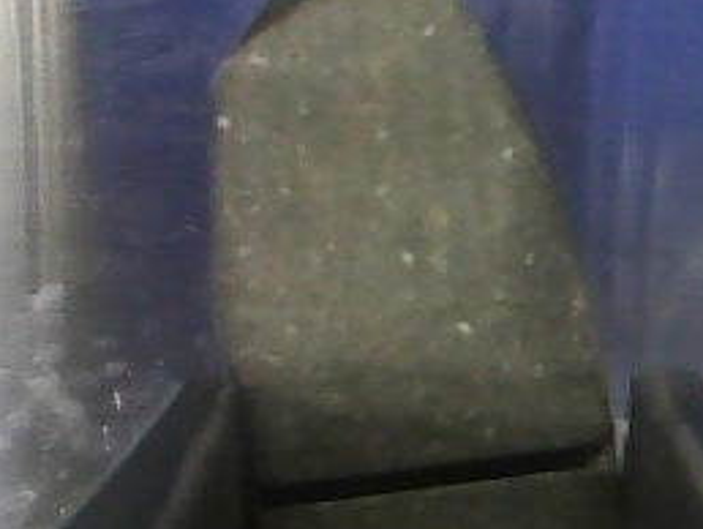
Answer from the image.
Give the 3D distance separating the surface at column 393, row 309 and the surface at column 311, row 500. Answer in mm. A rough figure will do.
~17 millimeters.
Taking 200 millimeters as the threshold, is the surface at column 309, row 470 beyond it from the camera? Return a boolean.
False
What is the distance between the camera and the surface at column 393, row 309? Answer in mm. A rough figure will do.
~116 millimeters.
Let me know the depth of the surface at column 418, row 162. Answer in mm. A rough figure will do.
~121 millimeters.
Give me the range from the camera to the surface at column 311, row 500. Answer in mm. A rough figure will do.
~111 millimeters.
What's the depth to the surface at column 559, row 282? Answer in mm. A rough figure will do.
~115 millimeters.
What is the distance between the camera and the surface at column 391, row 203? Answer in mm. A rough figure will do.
~120 millimeters.
